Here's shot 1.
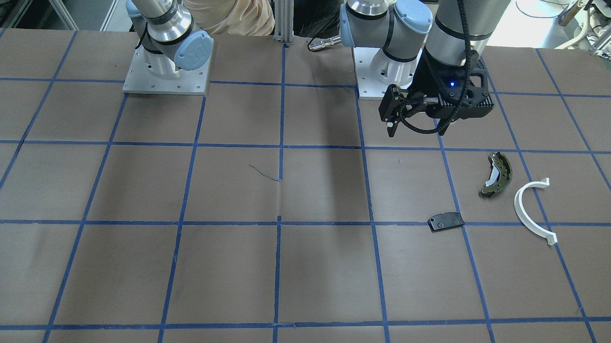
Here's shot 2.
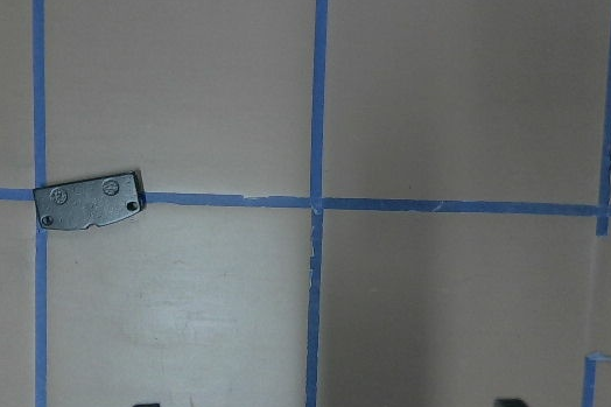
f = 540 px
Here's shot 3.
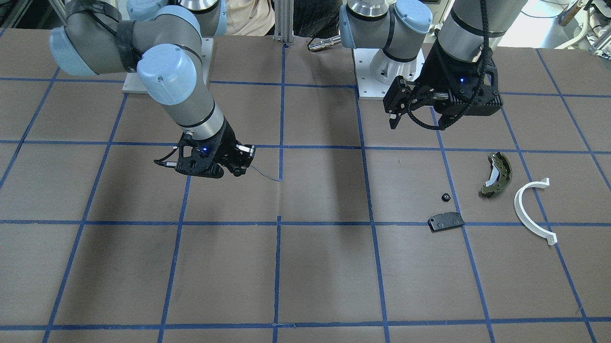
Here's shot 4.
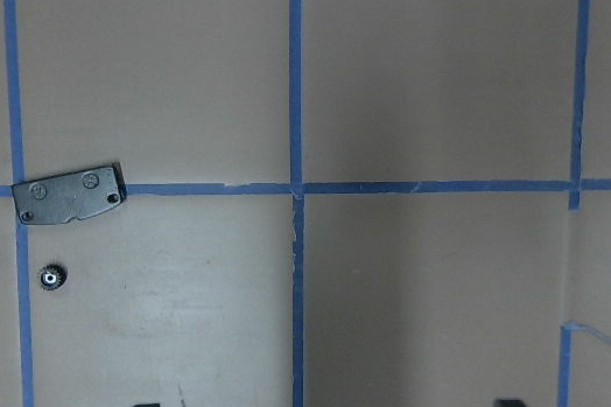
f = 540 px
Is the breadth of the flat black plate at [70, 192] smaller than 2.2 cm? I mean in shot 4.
no
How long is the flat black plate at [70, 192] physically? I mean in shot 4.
Looks like 9.3 cm.
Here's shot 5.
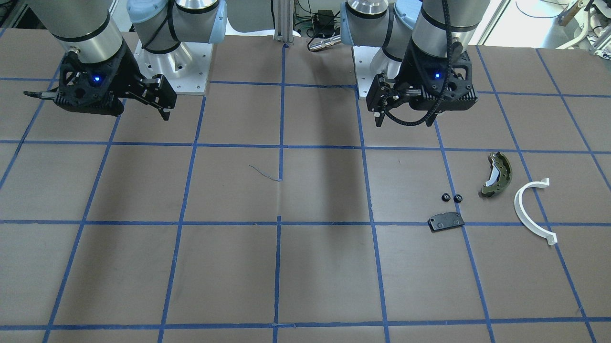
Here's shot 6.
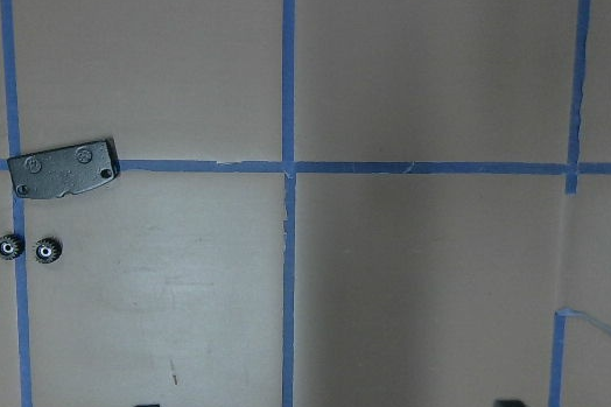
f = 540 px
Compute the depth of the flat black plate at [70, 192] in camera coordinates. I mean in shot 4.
It's about 45.7 cm away.
